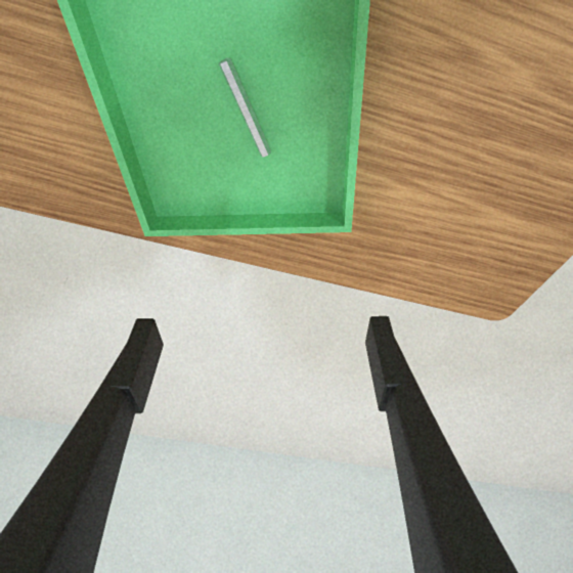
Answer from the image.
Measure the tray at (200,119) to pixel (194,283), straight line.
0.165 metres
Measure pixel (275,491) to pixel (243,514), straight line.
0.061 metres
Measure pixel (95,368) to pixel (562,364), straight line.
0.573 metres
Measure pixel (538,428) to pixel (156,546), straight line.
0.566 metres
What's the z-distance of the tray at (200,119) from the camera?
0.263 metres
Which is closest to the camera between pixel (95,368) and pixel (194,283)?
pixel (194,283)
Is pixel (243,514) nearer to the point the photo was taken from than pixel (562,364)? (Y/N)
N
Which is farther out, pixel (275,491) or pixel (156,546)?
pixel (275,491)
